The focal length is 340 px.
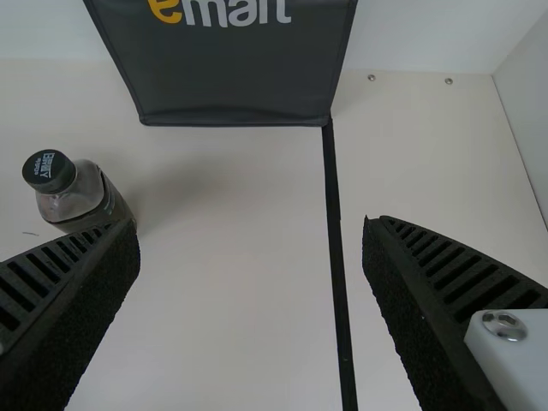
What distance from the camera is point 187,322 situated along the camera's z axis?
0.402 m

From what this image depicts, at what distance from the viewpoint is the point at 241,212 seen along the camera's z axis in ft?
1.533

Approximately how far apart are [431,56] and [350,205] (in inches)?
12.52

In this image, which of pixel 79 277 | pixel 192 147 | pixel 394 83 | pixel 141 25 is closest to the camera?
pixel 79 277

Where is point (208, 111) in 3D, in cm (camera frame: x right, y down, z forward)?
(-9.9, -14.0, 50.2)

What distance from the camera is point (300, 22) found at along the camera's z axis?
14.52 inches

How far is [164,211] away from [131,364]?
0.628 ft

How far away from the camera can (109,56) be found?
573 millimetres

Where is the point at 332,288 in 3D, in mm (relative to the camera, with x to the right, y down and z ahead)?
(74, 106, 429)

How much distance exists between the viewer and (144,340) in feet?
1.283

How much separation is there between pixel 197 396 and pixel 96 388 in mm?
112

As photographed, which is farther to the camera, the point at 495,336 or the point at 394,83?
the point at 394,83

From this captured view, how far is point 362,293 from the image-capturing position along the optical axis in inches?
16.83

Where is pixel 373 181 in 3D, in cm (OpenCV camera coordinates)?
(14.7, -3.5, 49.9)

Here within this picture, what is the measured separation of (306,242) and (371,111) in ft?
0.846

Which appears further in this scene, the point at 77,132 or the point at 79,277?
the point at 77,132

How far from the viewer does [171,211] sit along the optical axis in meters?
0.464

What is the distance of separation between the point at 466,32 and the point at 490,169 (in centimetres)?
22.4

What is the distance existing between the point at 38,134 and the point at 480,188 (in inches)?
26.69

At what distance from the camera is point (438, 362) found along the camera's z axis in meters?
0.065

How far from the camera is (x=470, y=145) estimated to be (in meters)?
0.537

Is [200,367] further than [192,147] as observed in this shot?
No

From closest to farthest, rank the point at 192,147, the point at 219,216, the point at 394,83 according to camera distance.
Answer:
the point at 219,216
the point at 192,147
the point at 394,83
